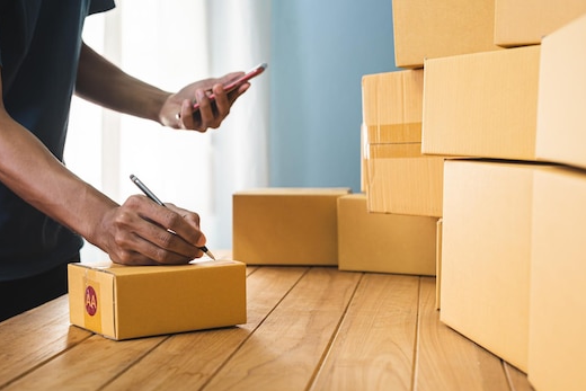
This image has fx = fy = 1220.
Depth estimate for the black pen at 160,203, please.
1.34 meters
